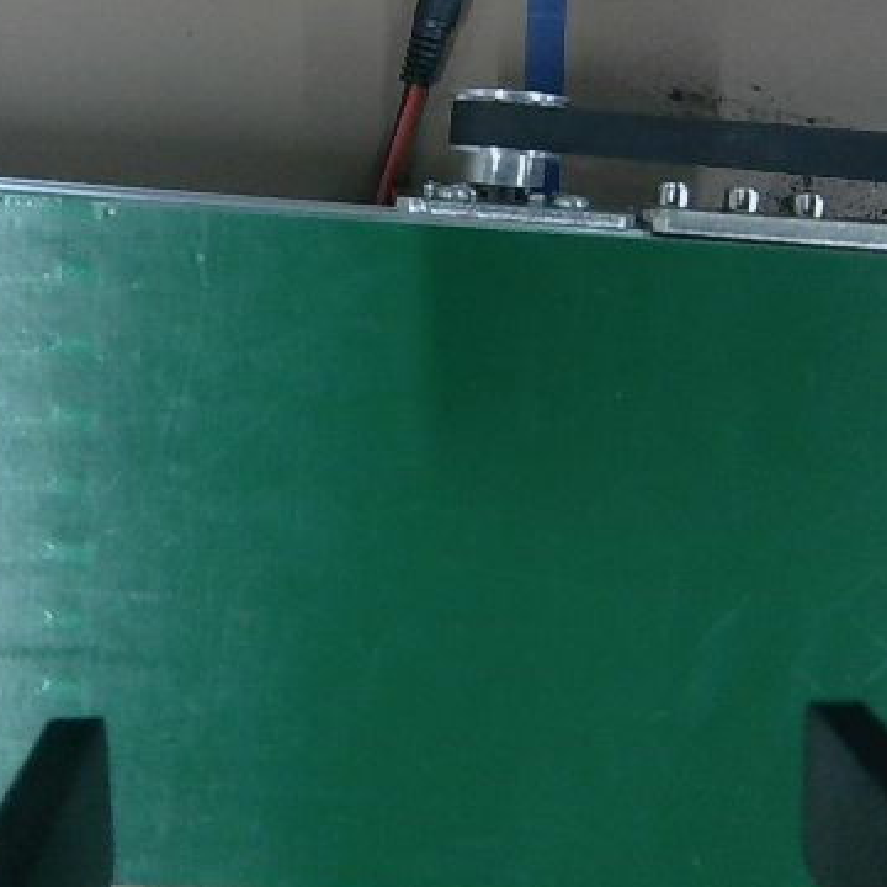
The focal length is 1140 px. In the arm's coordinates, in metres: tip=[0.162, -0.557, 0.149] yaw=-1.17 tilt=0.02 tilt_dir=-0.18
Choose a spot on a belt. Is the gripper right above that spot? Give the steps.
Belt: at (306, 533)
Spot straight below the gripper: (417, 558)
Error right in the picture ≈ -0.024 m
Error up in the picture ≈ 0.006 m
Picture right, in the arm's axes = (cos(yaw), sin(yaw)) = (cos(-1.17), sin(-1.17)) = (0.390, -0.921)
Picture up, in the arm's axes = (-sin(yaw), cos(yaw)) = (0.921, 0.390)
Move = error right × picture right + error up × picture up = -0.024 × (0.390, -0.921) + 0.006 × (0.921, 0.390) = (-0.004, 0.024) m
Goal = tip + move = (0.162, -0.557) + (-0.004, 0.024) = (0.158, -0.533) m
Distance to move = √((-0.004)² + 0.024²) = 0.024 m
Lined up (within 0.02 m)? 0.024 ≥ 0.02, so no
